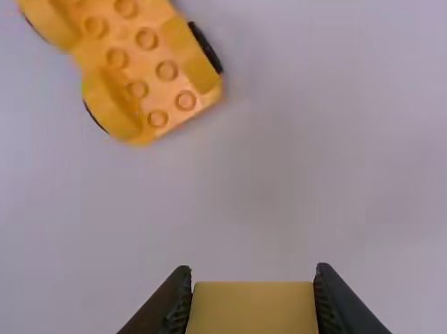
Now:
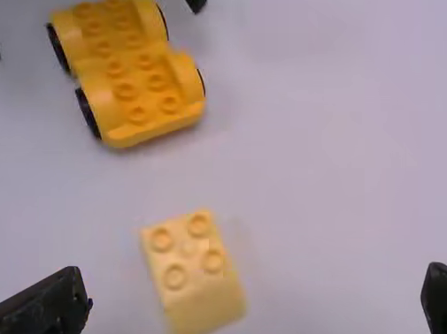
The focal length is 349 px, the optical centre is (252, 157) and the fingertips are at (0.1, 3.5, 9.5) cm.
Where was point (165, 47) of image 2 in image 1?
[165, 6]
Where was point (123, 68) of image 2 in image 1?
[123, 57]
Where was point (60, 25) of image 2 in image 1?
[31, 10]
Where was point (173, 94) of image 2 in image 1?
[186, 86]
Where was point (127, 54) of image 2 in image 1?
[123, 30]
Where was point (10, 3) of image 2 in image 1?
out of view
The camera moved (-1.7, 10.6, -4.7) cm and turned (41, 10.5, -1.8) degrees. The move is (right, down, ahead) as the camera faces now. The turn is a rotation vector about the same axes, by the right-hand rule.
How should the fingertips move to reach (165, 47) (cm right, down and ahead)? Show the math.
In image 1: (165, 6)
Lens distortion: small
Corrected for the turn = (165, 6) rotated by (-41, -10.5, 1.8) degrees = (97, 263)
Disparity in y = 263 - 47 = 216 px
Pixels from centre = 263 - 157 = 106 px
Depth = (focal length · move down - pixels from centre · move ahead) / disparity = (349 · 10.6 - 106 · (-4.7)) / 216 = (3699.4 - (-498.2)) / 216 = 4197.6 / 216 = 19.4 cm
Right of the camera = (x - centre x) · depth / focal length = (165 - 252) · 19.4 / 349 = -4.8 cm
Down from the camera = (y - centre y) · depth / focal length = (47 - 157) · 19.4 / 349 = -6.1 cm
Offset = (right, down, depth) - fingertips = (-4.8, -6.1, 19.4) - (0.1, 3.5, 9.5) = (-4.9, -9.6, 9.9) cm
Between the fingers? no
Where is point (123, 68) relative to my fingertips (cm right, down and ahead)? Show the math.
In image 1: (123, 57)
Lens distortion: small
Corrected for the turn = (123, 57) rotated by (-41, -10.5, 1.8) degrees = (31, 317)
Disparity in y = 317 - 68 = 249 px
Pixels from centre = 317 - 157 = 160 px
Depth = (focal length · move down - pixels from centre · move ahead) / disparity = (349 · 10.6 - 160 · (-4.7)) / 249 = (3699.4 - (-752)) / 249 = 4451.4 / 249 = 17.9 cm
Right of the camera = (x - centre x) · depth / focal length = (123 - 252) · 17.9 / 349 = -6.6 cm
Down from the camera = (y - centre y) · depth / focal length = (68 - 157) · 17.9 / 349 = -4.6 cm
Offset = (right, down, depth) - fingertips = (-6.6, -4.6, 17.9) - (0.1, 3.5, 9.5) = (-6.7, -8.1, 8.4) cm
Between the fingers? no
